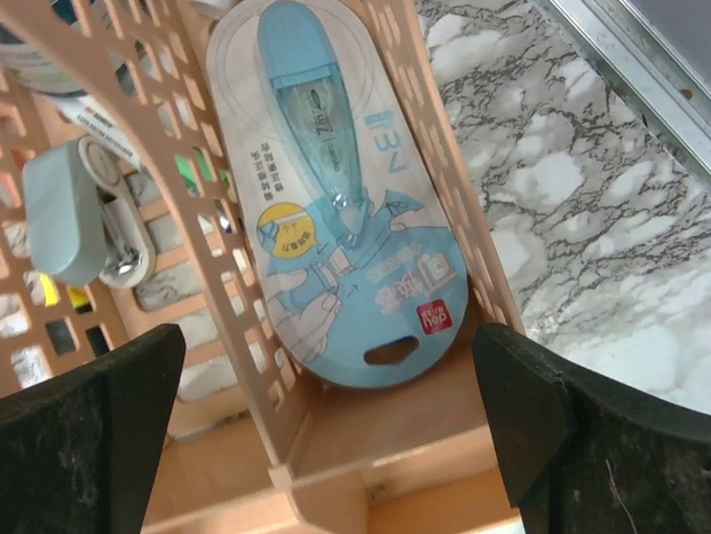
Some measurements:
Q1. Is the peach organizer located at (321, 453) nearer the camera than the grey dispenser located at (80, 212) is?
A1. Yes

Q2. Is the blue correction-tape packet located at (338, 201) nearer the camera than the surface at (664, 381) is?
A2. Yes

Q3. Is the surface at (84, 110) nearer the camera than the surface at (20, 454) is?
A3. No

